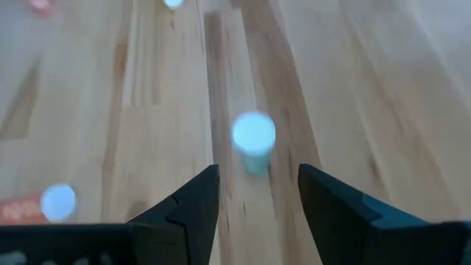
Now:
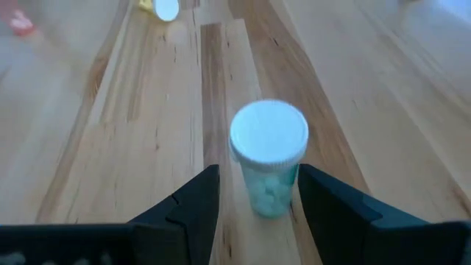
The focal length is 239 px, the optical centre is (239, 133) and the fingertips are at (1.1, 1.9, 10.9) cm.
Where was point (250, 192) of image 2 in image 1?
[243, 162]
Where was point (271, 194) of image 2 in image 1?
[256, 163]
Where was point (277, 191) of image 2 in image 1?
[259, 161]
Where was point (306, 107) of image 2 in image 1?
[285, 96]
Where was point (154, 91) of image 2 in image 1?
[170, 78]
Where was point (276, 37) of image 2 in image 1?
[268, 32]
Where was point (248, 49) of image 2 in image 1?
[244, 43]
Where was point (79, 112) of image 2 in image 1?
[113, 95]
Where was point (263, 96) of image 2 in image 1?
[254, 88]
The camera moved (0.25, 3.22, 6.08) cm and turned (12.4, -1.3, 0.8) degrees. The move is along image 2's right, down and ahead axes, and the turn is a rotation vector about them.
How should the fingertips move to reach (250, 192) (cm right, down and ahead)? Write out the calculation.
Same point in image 1: (243, 162)
Lens distortion: small
Corrected for the turn = (243, 162) rotated by (-12.4, 1.3, -0.8) degrees = (250, 217)
Shift in y = 217 − 192 = 25 px
Pixels from centre = 217 − 133 = 84 px
Depth = (focal length × move down − pixels from centre × move ahead) / shift = (239 × 3.22 − 84 × 6.08) / 25 = (769.58 − 510.72) / 25 = 258.86 / 25 = 10.4 cm
Right of the camera = (x − centre x) × depth / focal length = (250 − 239) × 10.4 / 239 = 0.5 cm
Down from the camera = (y − centre y) × depth / focal length = (192 − 133) × 10.4 / 239 = 2.6 cm
From the fingertips = (right, down, depth) − fingertips = (0.5, 2.6, 10.4) − (1.1, 1.9, 10.9) = (-0.6, 0.7, -0.5) cm
Would the fingertips close on that exact spot? yes
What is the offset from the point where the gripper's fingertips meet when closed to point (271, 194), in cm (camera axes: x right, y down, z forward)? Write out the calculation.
Same point in image 1: (256, 163)
Lens distortion: small
Corrected for the turn = (256, 163) rotated by (-12.4, 1.3, -0.8) degrees = (263, 218)
Shift in y = 218 − 194 = 24 px
Pixels from centre = 218 − 133 = 85 px
Depth = (focal length × move down − pixels from centre × move ahead) / shift = (239 × 3.22 − 85 × 6.08) / 24 = (769.58 − 516.8) / 24 = 252.78 / 24 = 10.5 cm
Right of the camera = (x − centre x) × depth / focal length = (271 − 239) × 10.5 / 239 = 1.4 cm
Down from the camera = (y − centre y) × depth / focal length = (194 − 133) × 10.5 / 239 = 2.7 cm
From the fingertips = (right, down, depth) − fingertips = (1.4, 2.7, 10.5) − (1.1, 1.9, 10.9) = (0.3, 0.8, -0.4) cm
Would the fingertips close on that exact spot? yes
